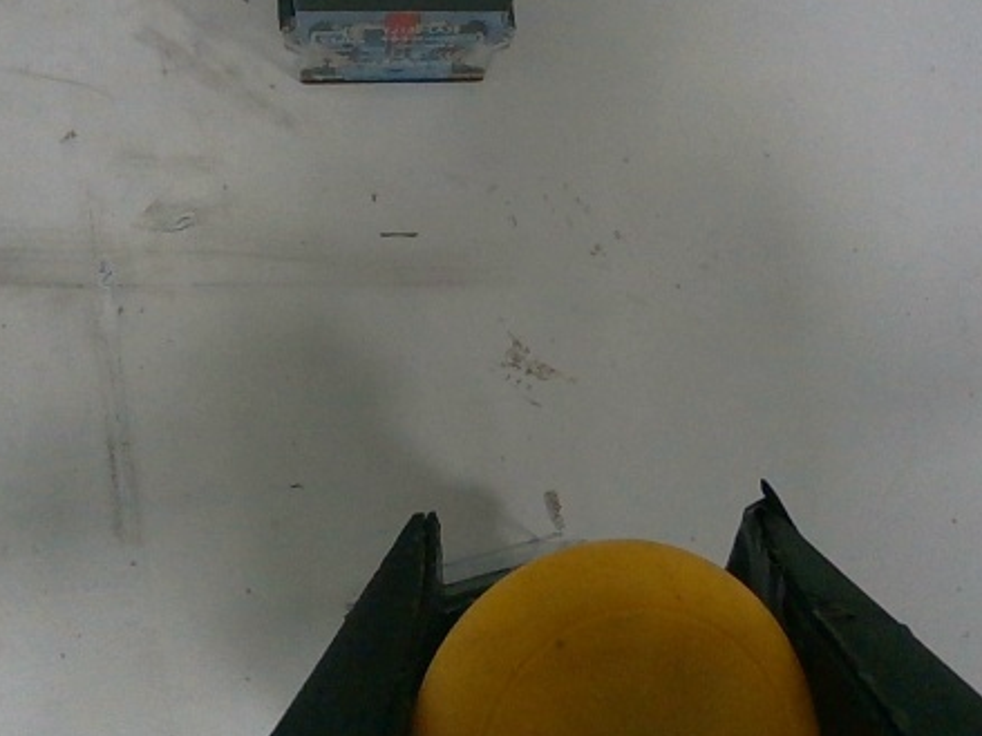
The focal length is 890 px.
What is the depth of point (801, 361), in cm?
15.9
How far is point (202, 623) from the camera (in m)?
0.14
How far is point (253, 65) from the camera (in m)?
0.15
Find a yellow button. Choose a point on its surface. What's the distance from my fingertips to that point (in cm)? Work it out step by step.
Where the fingertips would meet: pixel (554, 526), depth ≈ 10.0 cm
Yellow button: pixel (614, 701), depth ≈ 7.1 cm
Ahead = object depth - fingertip depth = 7.1 - 10.0 = -2.9 cm
Right of the fingertips ≈ 0.2 cm
Down from the fingertips ≈ 0.8 cm
Distance = √(ahead² + right² + down²) = √((-2.9)² + 0.2² + 0.8²) = 3.0 cm
